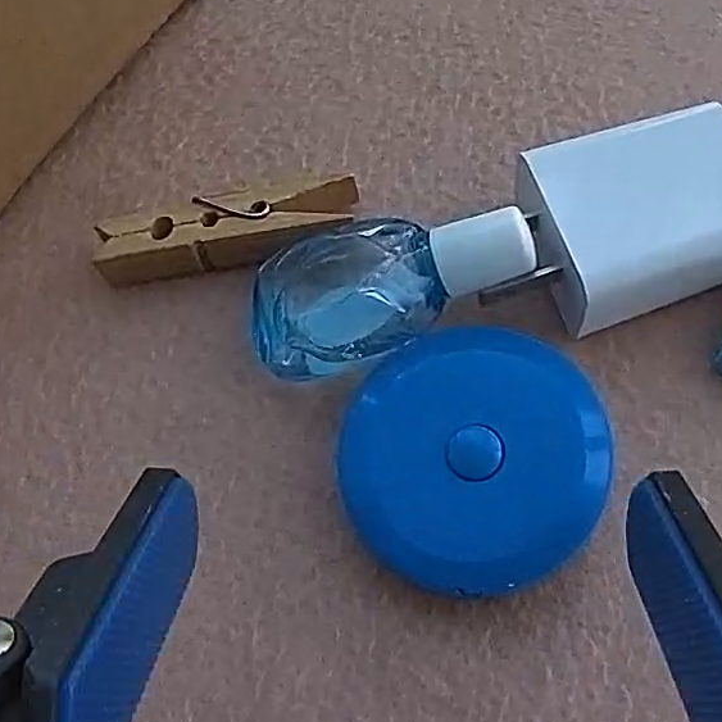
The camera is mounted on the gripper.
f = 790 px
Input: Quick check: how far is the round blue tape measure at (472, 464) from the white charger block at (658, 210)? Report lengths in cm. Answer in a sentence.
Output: The round blue tape measure at (472, 464) and the white charger block at (658, 210) are 5.9 centimeters apart.
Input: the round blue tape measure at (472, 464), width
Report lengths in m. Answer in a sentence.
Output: Measured across, the round blue tape measure at (472, 464) comes to 0.049 meters.
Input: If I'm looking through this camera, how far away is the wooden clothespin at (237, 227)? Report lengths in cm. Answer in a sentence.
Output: In this image, the depth of the wooden clothespin at (237, 227) is roughly 16.2 centimeters.
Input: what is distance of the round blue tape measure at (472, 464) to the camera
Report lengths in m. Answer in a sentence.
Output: The camera is separated from the round blue tape measure at (472, 464) by 0.135 meters.
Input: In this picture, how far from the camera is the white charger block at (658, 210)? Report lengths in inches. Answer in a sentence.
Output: The white charger block at (658, 210) has a depth from the camera of 5.7 inches.
